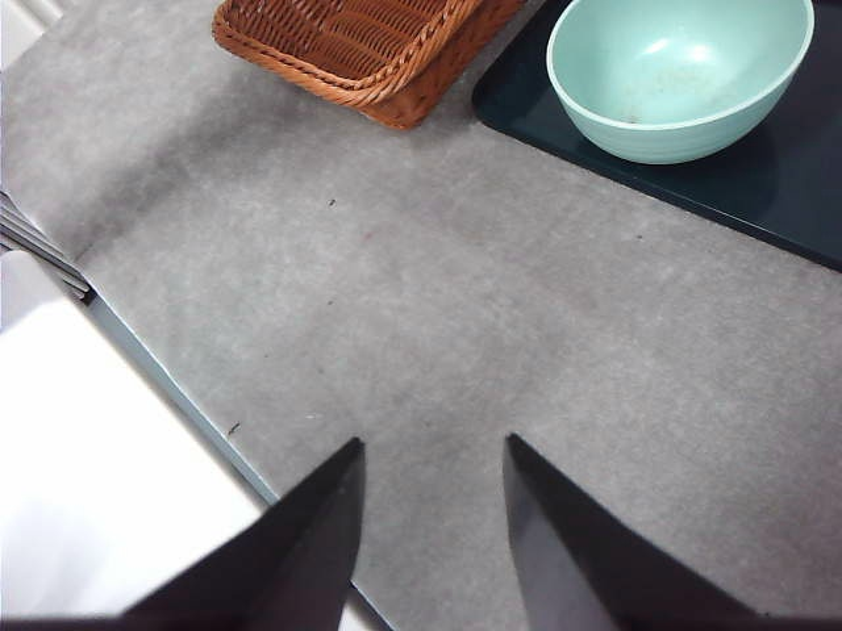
[request] Going 7.3 in along the direction the fingers point: short of the bowl near (678,72) still? Format: JSON
[reply] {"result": true}
[request] For the next grasp on the bowl near (678,72), shift left or shift right? Format: JSON
[reply] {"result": "right"}
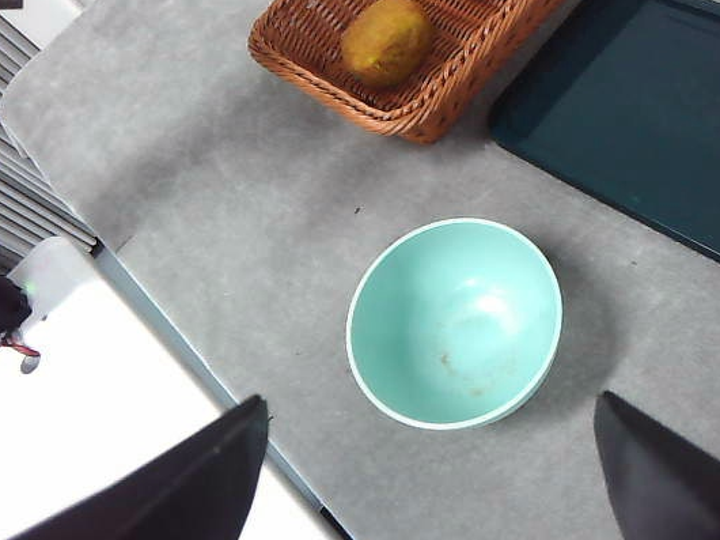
[request] Going 8 in along the direction the fingers point: short of the dark flat tray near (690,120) still? Format: JSON
[reply] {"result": true}
[request] For the next grasp on the dark flat tray, shift left or shift right? Format: JSON
[reply] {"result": "right"}
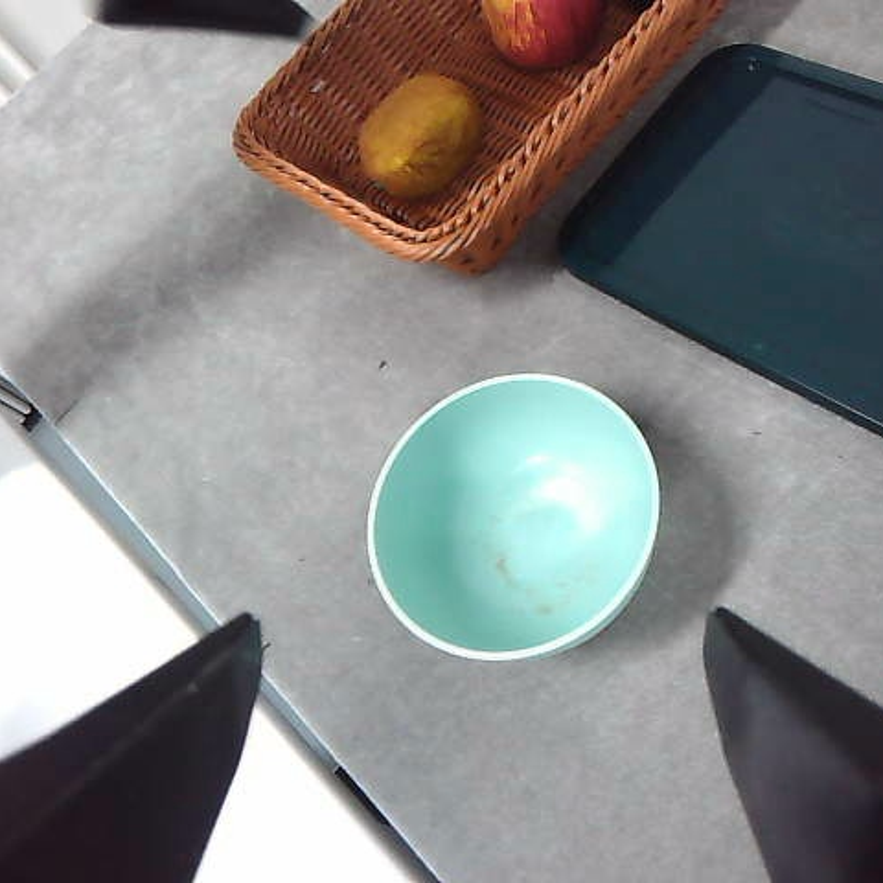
[request] Going 28 in along the direction the fingers point: short of the plate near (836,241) still? Format: JSON
[reply] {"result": false}
[request] For the next grasp on the plate, shift left or shift right? Format: JSON
[reply] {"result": "right"}
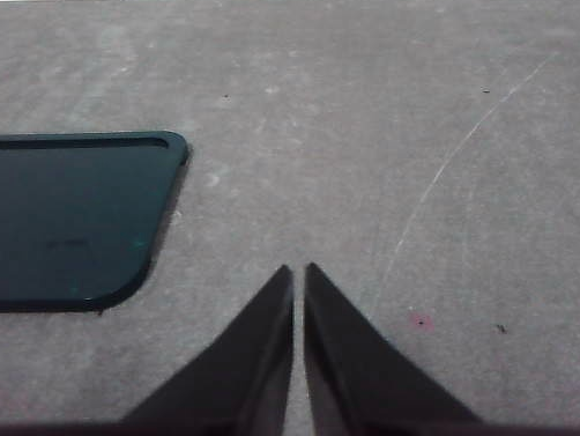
[request] Going 12 in along the direction the fingers point: short of the dark plate near (34,221) still? Format: JSON
[reply] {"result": false}
[request] For the next grasp on the dark plate near (34,221), shift left or shift right? Format: JSON
[reply] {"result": "left"}
